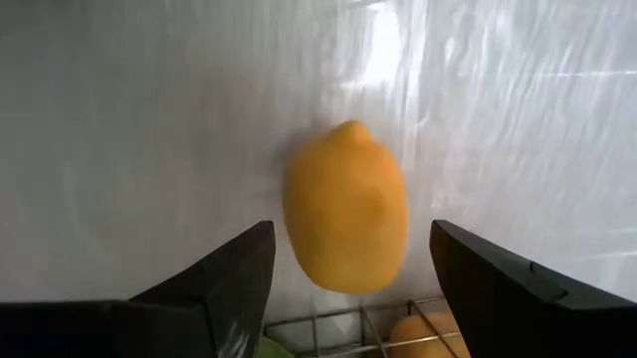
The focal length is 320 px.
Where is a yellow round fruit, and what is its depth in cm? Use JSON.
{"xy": [345, 193], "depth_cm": 12.7}
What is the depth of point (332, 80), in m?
0.150
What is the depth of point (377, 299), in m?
0.198
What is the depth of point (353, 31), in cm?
14.4
